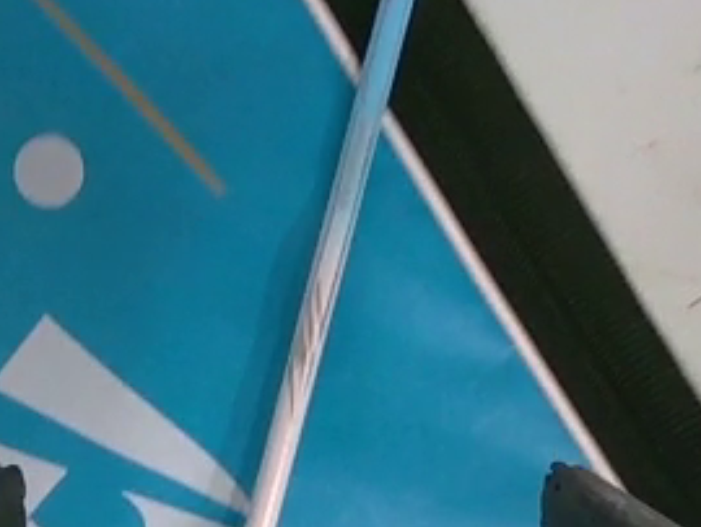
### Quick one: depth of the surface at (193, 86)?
226 mm from the camera.

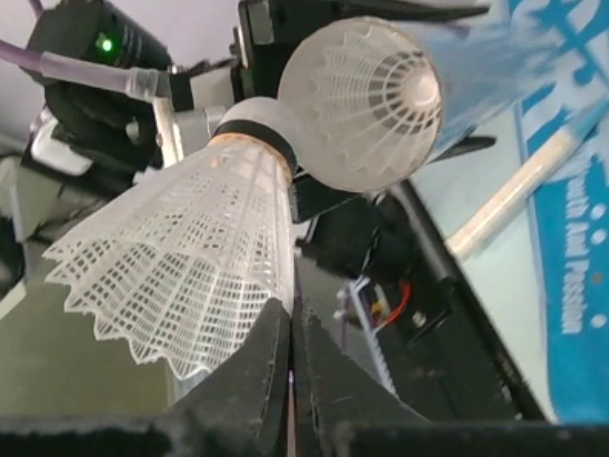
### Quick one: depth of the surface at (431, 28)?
240 mm from the camera.

